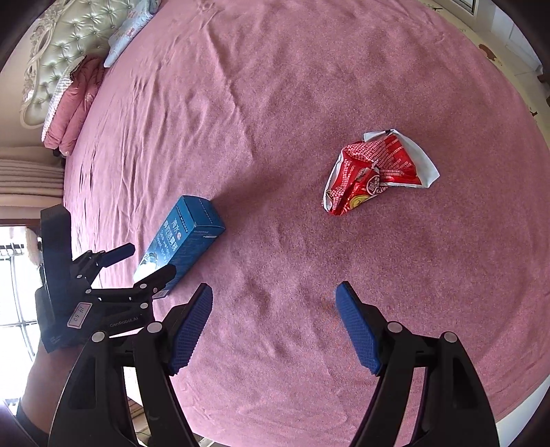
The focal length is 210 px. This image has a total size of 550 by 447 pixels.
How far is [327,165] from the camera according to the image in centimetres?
18.8

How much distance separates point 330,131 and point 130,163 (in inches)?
16.04

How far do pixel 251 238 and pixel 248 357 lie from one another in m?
0.15

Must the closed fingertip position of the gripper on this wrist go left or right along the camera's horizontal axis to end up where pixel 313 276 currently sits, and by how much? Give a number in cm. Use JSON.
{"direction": "right", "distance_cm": 3.6}

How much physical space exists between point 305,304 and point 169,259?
15.8 centimetres

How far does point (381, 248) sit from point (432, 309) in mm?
78

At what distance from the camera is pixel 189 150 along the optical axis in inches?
10.70

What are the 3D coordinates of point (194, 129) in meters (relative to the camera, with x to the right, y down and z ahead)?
(-0.117, -0.149, 0.269)

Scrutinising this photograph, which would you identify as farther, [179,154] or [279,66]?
[179,154]

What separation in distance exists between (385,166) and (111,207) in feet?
1.85

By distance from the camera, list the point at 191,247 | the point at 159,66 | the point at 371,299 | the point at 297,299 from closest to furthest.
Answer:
the point at 371,299, the point at 297,299, the point at 191,247, the point at 159,66

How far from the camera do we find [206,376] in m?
0.27

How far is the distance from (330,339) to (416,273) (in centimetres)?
10.3

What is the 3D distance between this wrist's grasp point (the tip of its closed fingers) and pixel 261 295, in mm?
99

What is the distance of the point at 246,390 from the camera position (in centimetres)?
23.6

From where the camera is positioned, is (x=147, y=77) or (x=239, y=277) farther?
(x=147, y=77)

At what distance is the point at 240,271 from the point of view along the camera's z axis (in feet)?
0.75

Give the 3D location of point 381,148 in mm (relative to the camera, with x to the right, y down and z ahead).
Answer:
(85, -66, 142)

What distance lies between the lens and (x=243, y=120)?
22.7 cm

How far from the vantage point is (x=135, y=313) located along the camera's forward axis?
0.13 metres

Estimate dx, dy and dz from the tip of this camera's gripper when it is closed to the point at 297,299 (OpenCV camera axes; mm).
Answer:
(22, 31, 71)

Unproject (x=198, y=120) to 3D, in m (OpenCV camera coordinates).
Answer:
(-0.109, -0.161, 0.264)

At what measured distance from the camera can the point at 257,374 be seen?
229mm

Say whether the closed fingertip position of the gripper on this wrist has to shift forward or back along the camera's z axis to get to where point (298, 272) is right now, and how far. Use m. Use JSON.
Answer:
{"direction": "forward", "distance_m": 0.071}

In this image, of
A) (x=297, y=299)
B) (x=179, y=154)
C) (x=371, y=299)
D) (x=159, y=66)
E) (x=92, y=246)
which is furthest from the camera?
(x=92, y=246)

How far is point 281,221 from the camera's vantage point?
0.681ft

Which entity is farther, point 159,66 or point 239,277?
point 159,66
